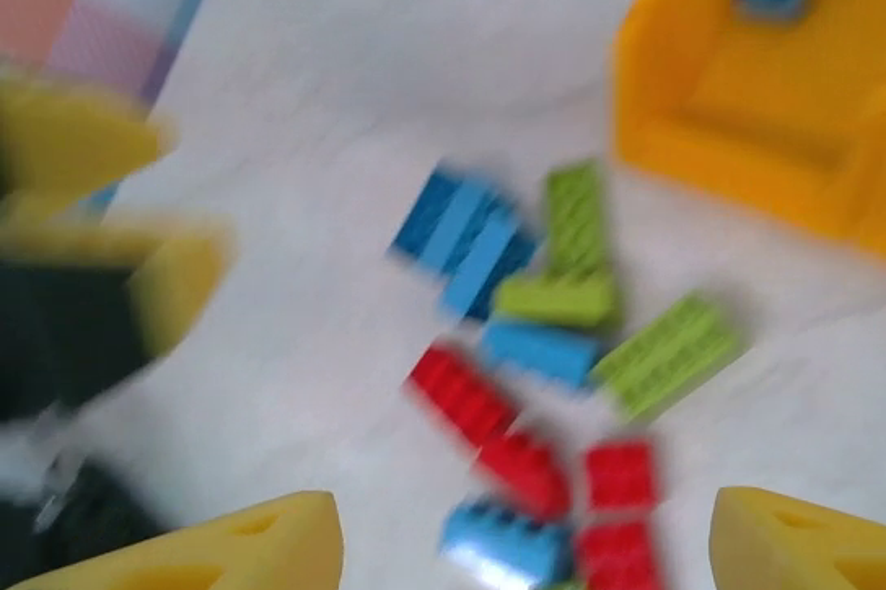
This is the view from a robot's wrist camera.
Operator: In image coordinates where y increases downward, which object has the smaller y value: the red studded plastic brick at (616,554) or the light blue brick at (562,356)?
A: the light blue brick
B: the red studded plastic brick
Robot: A
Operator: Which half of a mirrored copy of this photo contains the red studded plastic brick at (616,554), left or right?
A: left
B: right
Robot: A
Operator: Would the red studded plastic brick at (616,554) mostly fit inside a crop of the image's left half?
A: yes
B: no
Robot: B
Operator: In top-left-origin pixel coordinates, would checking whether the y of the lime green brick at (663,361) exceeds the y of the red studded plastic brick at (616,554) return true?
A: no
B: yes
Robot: A
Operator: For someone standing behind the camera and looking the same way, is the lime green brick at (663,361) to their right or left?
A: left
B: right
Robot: B
